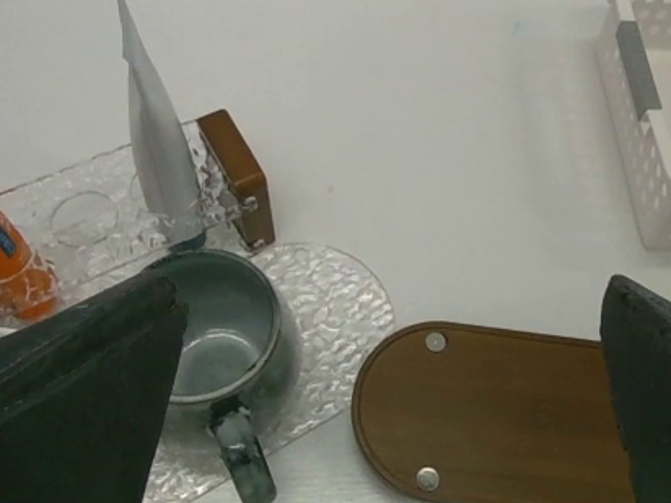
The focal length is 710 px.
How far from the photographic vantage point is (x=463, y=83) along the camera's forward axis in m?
0.54

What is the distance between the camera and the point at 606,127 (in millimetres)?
516

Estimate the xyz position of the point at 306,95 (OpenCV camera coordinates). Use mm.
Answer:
(-20, -119, 533)

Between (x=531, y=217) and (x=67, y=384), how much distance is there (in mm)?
412

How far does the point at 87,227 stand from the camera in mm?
405

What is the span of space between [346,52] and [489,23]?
125mm

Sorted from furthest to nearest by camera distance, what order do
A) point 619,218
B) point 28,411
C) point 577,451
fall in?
point 619,218, point 577,451, point 28,411

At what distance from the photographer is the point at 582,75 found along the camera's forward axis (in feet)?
1.77

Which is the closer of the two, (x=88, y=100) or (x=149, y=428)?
(x=149, y=428)

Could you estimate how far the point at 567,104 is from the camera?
1.729ft

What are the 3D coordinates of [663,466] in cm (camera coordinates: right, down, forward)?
(5.1, 3.4, 10.7)

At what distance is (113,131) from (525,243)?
0.30m

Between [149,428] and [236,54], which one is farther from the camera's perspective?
[236,54]

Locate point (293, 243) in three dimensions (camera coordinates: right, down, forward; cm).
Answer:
(-2.6, -0.6, 47.0)

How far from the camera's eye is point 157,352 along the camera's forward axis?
14.1 centimetres

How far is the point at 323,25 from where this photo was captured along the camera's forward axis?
1.863ft

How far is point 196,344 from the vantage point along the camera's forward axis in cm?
41.6

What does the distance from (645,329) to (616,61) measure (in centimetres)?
44.0

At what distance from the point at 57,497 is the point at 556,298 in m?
0.39

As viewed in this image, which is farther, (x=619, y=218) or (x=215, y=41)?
(x=215, y=41)

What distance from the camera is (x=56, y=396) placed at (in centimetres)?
10.4

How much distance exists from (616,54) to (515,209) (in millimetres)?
143

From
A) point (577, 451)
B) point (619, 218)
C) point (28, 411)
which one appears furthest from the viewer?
point (619, 218)
